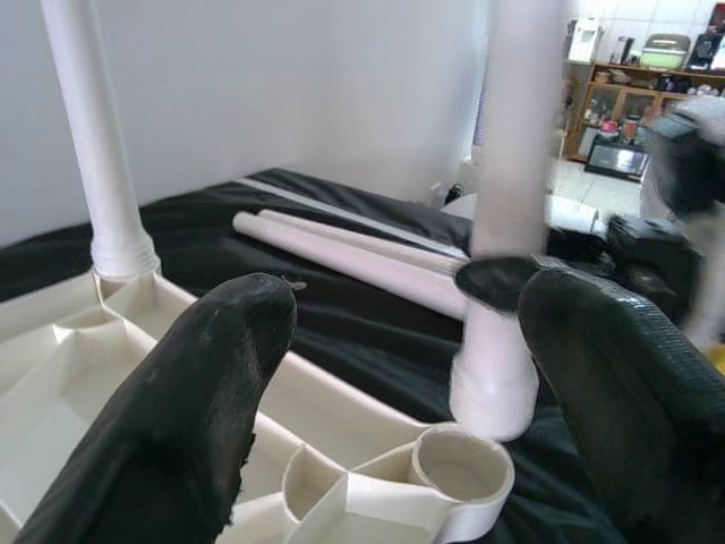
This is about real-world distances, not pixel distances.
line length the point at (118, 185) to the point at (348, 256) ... 21.3 cm.
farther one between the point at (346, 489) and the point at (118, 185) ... The point at (118, 185).
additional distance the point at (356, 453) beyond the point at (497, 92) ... 3.7 cm.
